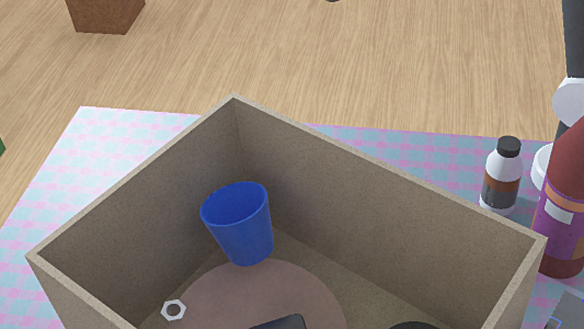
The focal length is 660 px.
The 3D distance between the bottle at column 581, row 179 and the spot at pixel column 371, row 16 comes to 201.4 centimeters.
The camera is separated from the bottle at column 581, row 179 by 71.8 centimeters.
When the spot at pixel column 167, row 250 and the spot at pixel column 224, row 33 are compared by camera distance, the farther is the spot at pixel column 224, row 33.
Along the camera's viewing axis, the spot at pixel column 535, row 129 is 210.8 centimeters out.
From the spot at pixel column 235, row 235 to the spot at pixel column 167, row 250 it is 9.5 centimeters.
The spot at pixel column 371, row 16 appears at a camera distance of 263.9 centimeters.
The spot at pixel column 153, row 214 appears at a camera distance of 77.2 centimeters.
